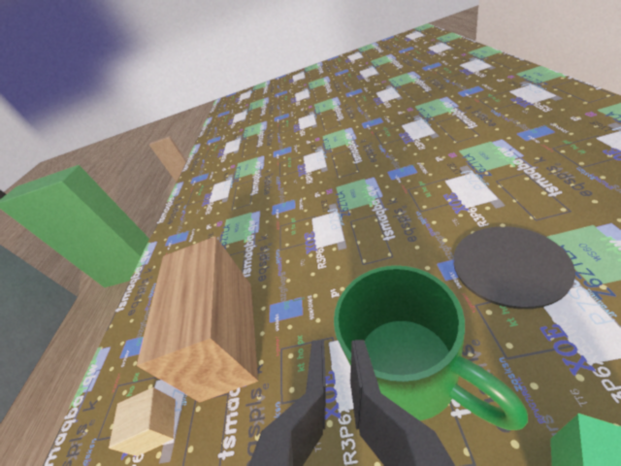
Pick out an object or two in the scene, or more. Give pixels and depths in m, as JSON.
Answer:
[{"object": "cube", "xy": [144, 422], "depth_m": 0.220}, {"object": "block", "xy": [201, 323], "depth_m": 0.209}, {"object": "coaster", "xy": [513, 267], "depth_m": 0.251}, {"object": "mug", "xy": [417, 340], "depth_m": 0.232}]

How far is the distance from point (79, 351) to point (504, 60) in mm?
2033

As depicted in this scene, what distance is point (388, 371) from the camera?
0.222m

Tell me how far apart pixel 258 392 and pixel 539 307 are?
23.3 centimetres

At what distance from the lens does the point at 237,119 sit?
2.463ft

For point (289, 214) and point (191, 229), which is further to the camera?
point (191, 229)

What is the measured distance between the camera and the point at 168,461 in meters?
0.226

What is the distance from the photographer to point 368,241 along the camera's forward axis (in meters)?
0.327

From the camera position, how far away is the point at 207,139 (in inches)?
28.10

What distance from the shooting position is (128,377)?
292 mm

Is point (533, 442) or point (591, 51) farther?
point (591, 51)

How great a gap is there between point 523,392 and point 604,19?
0.705 meters

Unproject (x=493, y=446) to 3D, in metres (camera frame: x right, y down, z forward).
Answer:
(0.112, 0.130, 0.179)

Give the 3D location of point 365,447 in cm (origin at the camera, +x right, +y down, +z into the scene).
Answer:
(3.7, 14.4, 19.7)

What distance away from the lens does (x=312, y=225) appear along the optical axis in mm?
373

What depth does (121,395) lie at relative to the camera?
279 millimetres

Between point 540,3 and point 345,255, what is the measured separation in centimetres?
78.1
